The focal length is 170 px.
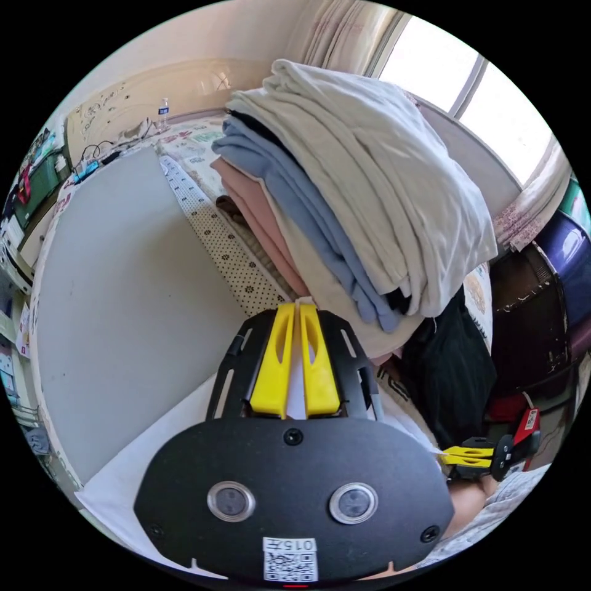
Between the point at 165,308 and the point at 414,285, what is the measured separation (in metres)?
0.310

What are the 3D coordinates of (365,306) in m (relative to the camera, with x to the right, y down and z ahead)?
(0.077, 0.005, 0.188)

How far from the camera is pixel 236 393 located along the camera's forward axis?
0.208 feet

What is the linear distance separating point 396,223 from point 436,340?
0.160 meters

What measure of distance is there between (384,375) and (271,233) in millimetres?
259

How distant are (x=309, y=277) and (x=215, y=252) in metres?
0.162

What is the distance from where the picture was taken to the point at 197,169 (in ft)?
1.202

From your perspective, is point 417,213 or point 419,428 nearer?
point 417,213

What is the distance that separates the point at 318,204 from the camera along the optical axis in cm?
17.2

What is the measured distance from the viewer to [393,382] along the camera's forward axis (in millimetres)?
221

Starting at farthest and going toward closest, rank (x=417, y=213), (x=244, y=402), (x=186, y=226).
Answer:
(x=186, y=226) > (x=417, y=213) > (x=244, y=402)

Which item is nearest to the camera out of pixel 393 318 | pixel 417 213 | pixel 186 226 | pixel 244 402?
pixel 244 402

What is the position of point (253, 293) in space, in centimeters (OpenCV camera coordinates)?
(-6.2, -1.1, 23.5)

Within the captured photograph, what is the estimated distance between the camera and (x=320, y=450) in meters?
0.041

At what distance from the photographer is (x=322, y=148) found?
0.460 feet

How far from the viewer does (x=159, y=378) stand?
148 mm

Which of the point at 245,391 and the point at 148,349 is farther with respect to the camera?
the point at 148,349

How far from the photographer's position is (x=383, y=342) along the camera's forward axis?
190 millimetres

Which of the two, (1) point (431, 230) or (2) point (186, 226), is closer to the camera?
(1) point (431, 230)

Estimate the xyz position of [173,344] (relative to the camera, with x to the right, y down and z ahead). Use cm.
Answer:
(-15.2, 5.2, 17.5)

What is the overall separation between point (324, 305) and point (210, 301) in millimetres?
150

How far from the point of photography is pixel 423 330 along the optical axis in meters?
0.188

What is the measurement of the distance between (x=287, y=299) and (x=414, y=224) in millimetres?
181
